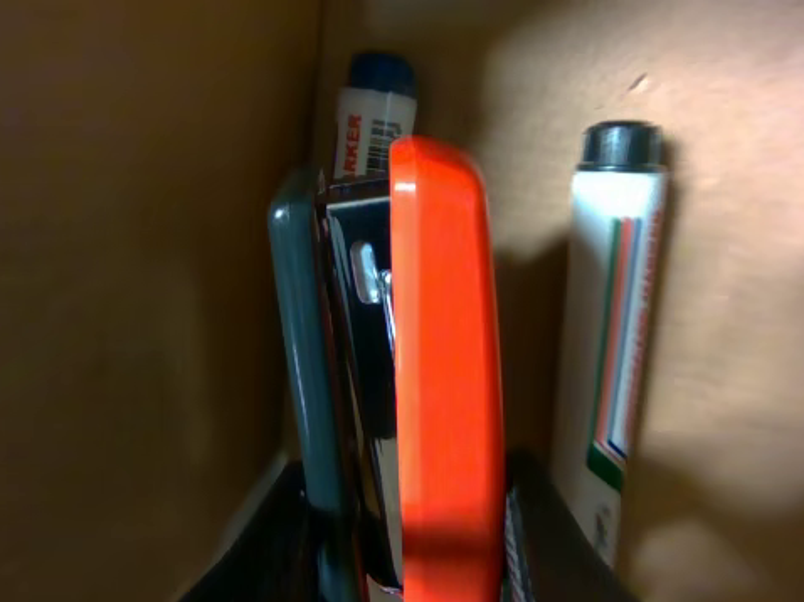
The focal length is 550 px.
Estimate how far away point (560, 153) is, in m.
0.11
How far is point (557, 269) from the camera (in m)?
0.11
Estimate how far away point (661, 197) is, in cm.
9.8
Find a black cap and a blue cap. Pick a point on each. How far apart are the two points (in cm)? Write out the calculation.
Black cap: at (619, 142), depth ≈ 9.7 cm
Blue cap: at (380, 73), depth ≈ 10.7 cm
Difference in the image plane ≈ 4.6 cm
Depth difference = 10.7 − 9.7 = 1.0 cm
Distance = √(difference in the image plane² + depth difference²) = √(4.6² + 1.0²) = 4.7 cm
